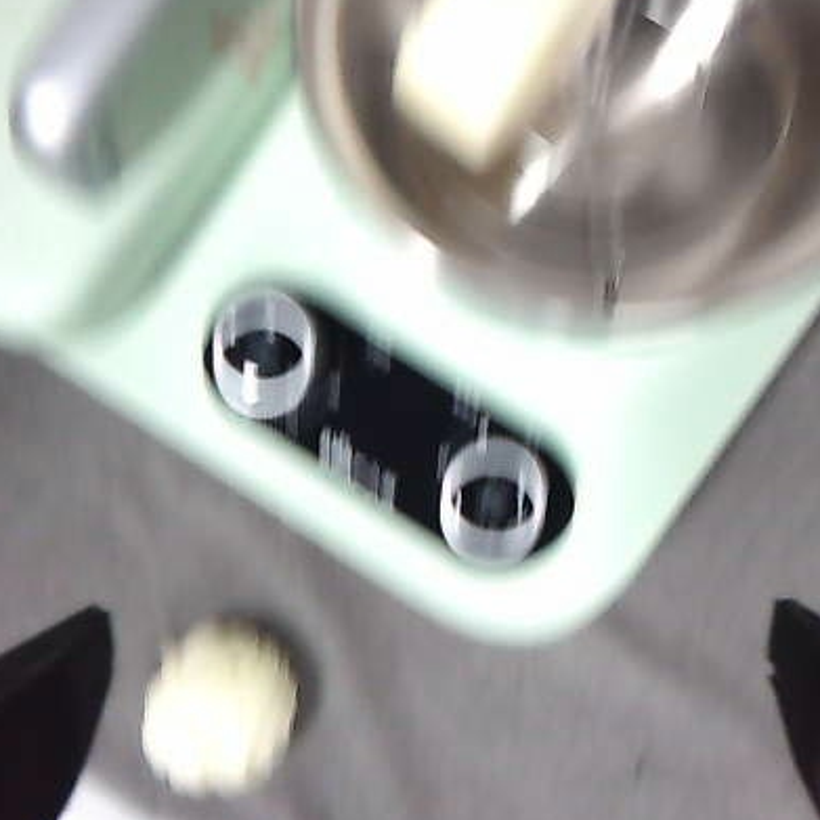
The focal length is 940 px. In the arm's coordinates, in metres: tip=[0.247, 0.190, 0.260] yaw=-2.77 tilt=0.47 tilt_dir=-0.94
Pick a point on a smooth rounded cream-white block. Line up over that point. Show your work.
Smooth rounded cream-white block: pixel (510, 13)
Where the gripper would land: (508, 548)
Offset right in the picture ≈ 0.002 m
Offset up in the picture ≈ 0.135 m
Picture right, in the arm's axes = (cos(yaw), sin(yaw)) = (cos(-2.77), sin(-2.77)) = (-0.932, -0.363)
Picture up, in the arm's axes = (-sin(yaw), cos(yaw)) = (0.363, -0.932)
Move = offset right * picture right + offset up * picture up = 0.002 * (-0.932, -0.363) + 0.135 * (0.363, -0.932) = (0.047, -0.127) m
New position = tip + move = (0.247, 0.190) + (0.047, -0.127) = (0.294, 0.063) m
Length of the move = sqrt(0.047^2 + (-0.127)^2) = 0.135 m
Lined up before moving (within 0.02 m)? 0.135 >= 0.02, so no
